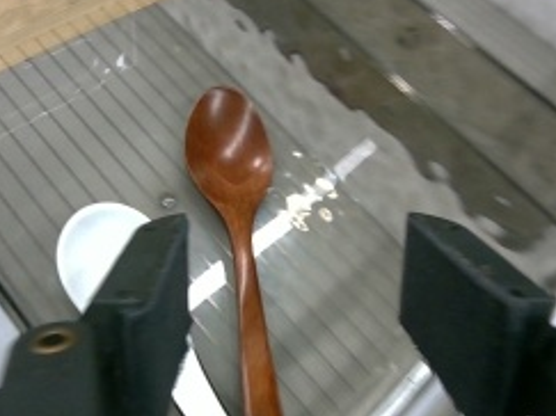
### Which is farther away in this picture, the white spoon at (x=92, y=243) or the brown wooden spoon at (x=229, y=161)?
The brown wooden spoon

### Guess how far point (x=332, y=273) is from the lens.
229mm

### From where this photo was taken, how far away is point (x=284, y=158)?
252mm

